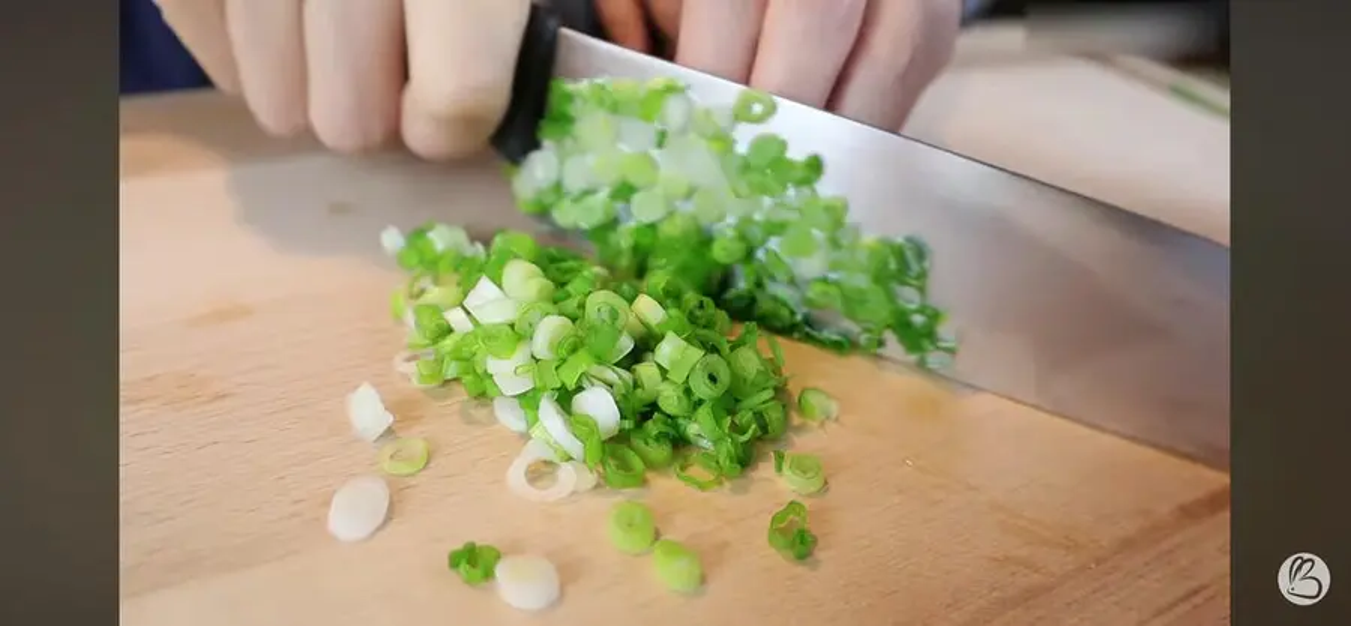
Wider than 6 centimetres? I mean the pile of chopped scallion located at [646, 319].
Yep
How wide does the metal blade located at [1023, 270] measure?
4.4 centimetres
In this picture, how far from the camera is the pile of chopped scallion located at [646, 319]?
36.2 centimetres
